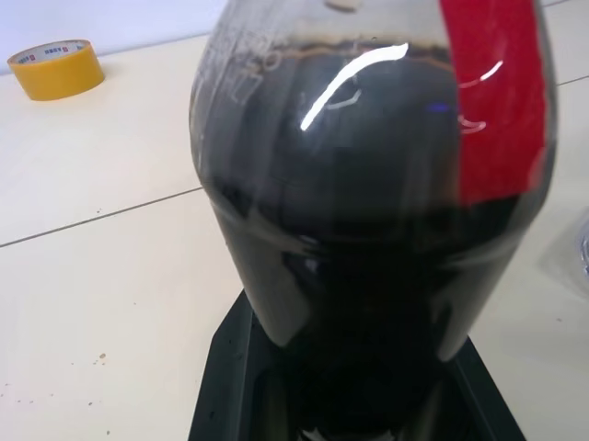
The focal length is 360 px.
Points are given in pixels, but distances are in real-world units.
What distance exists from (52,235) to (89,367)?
106mm

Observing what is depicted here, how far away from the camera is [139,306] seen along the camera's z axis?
172 millimetres

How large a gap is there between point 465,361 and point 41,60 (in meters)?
0.512

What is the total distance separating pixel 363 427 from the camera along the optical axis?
6.7cm

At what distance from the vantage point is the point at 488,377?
6.5 centimetres

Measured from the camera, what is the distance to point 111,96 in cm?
38.3

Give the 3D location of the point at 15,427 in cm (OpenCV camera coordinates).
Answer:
(-10.6, 7.7, 13.6)

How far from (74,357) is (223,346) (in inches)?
5.01

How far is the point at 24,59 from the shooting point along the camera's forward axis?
397 millimetres

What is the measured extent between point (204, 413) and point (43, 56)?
1.637 feet

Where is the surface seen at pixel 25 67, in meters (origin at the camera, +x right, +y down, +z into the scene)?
(-0.275, -0.161, 0.364)

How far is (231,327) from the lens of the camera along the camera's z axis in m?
0.068

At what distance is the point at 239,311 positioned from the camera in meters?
0.071

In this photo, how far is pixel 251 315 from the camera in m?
0.070

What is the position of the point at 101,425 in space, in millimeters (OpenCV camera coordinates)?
(-71, 75, 132)

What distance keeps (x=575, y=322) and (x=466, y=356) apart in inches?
4.55

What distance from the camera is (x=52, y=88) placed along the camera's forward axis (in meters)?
0.379
